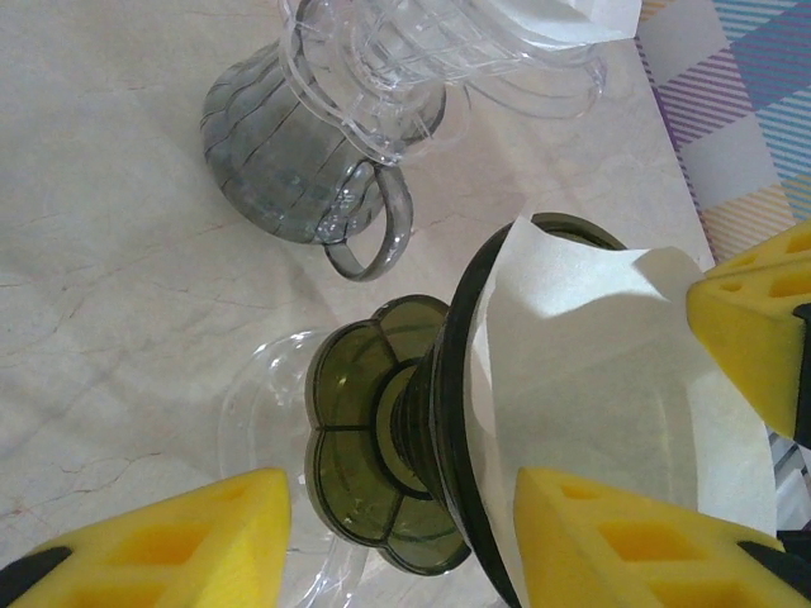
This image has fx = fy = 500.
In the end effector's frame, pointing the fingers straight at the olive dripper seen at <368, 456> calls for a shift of 1 cm left and 4 cm down.
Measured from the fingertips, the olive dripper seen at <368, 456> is 7 cm away.
